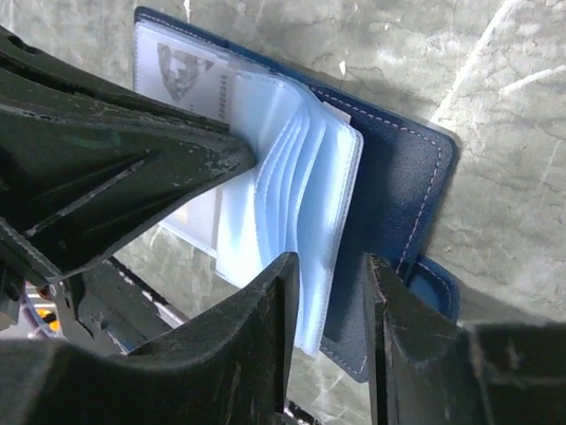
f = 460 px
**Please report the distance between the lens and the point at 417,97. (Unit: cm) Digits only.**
13.4

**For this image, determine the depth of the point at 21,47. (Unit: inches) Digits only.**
6.1

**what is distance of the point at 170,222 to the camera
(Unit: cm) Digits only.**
24.2

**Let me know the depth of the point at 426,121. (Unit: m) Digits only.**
0.134

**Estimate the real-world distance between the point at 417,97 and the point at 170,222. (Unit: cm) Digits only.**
15.0

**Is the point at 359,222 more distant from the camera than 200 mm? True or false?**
False

